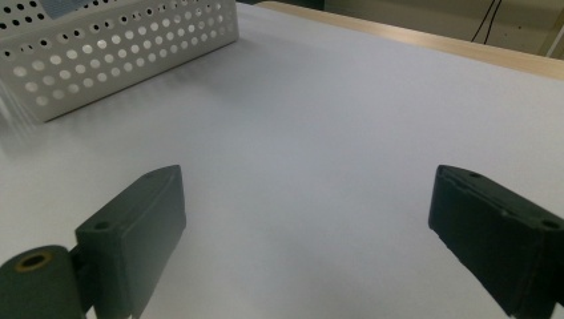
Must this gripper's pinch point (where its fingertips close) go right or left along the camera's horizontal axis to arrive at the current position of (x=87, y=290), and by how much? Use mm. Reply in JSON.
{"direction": "left", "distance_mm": 50}

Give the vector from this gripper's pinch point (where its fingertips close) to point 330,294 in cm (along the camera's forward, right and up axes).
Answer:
(4.1, 1.7, -6.5)

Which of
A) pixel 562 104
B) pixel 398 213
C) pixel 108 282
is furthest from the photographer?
pixel 562 104

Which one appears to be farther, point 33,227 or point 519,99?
point 519,99

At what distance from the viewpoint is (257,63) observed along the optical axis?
1.178ft

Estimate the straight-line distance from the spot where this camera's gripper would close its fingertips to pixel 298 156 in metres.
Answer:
0.120

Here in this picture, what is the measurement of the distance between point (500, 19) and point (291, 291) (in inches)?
57.02

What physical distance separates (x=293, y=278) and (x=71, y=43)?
11.76 inches

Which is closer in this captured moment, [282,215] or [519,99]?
[282,215]

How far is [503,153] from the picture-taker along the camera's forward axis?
0.712 ft

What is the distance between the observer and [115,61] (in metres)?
0.312

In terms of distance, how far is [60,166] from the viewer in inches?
9.65

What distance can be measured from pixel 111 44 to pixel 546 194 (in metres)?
0.397

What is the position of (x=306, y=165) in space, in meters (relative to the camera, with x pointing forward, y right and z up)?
(0.224, 0.020, -0.005)

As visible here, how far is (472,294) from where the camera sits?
0.147 metres

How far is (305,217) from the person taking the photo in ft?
0.622

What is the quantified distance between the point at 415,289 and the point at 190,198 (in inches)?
6.02

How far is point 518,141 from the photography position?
225 mm

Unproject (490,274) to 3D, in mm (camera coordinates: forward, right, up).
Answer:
(73, 53, -29)

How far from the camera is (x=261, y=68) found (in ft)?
1.143

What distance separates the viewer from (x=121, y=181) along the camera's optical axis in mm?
226

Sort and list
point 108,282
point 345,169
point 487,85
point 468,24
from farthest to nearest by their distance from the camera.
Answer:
point 468,24, point 487,85, point 345,169, point 108,282

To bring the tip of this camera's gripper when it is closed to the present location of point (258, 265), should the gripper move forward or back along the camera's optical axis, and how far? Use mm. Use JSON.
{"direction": "forward", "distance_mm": 56}

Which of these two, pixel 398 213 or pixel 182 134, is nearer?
pixel 398 213

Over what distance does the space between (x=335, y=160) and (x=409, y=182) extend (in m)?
0.055

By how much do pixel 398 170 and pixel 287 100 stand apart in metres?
0.132

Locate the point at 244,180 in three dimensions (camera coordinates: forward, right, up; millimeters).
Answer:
(218, -28, -16)
